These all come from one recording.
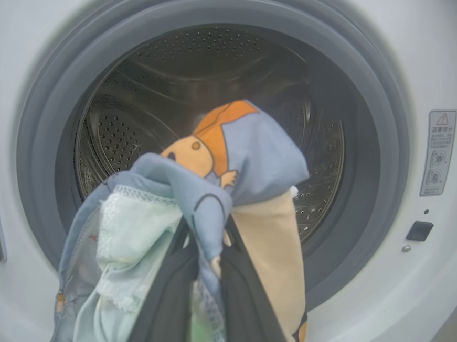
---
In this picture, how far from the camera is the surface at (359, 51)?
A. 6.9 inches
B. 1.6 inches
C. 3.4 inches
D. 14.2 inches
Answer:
A. 6.9 inches
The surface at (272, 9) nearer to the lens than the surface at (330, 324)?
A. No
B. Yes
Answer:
B. Yes
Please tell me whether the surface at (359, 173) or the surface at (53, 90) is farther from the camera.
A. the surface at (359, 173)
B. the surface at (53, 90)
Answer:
A. the surface at (359, 173)
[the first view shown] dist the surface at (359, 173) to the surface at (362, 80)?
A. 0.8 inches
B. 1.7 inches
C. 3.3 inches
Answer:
C. 3.3 inches
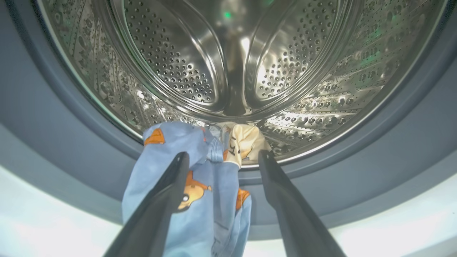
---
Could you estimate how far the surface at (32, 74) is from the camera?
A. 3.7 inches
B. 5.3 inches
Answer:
B. 5.3 inches
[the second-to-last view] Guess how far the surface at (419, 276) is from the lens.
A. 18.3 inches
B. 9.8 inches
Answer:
B. 9.8 inches
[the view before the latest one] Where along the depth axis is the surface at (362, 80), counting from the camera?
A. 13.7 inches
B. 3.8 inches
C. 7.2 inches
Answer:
C. 7.2 inches
